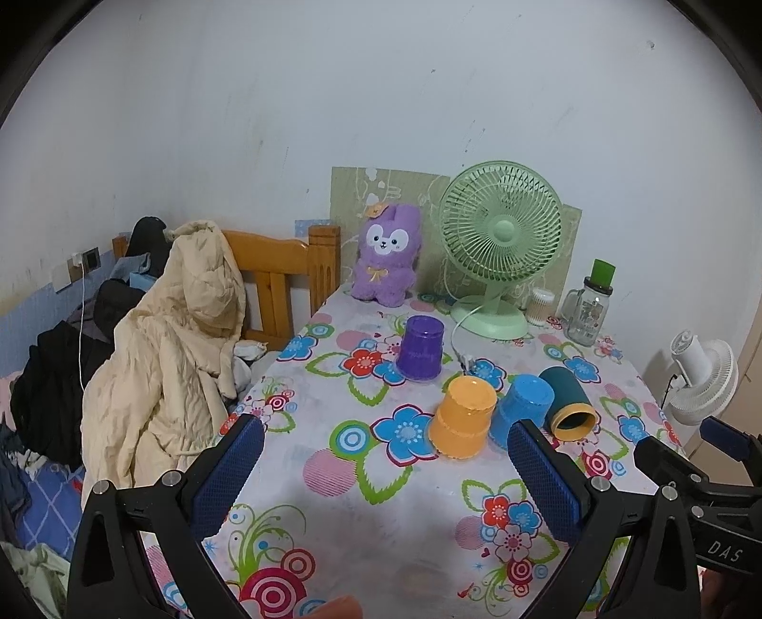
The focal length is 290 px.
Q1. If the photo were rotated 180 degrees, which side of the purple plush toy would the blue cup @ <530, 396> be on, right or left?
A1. Left.

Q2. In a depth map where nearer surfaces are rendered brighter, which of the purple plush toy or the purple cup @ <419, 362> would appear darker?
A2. The purple plush toy.

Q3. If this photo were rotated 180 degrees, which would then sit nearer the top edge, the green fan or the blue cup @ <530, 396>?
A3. The blue cup.

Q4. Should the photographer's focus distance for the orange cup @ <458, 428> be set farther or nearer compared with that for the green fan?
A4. Nearer.

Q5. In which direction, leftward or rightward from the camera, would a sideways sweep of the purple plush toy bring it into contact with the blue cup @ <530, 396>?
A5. Rightward.

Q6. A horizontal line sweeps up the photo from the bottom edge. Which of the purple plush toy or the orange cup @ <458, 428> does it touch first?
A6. The orange cup.

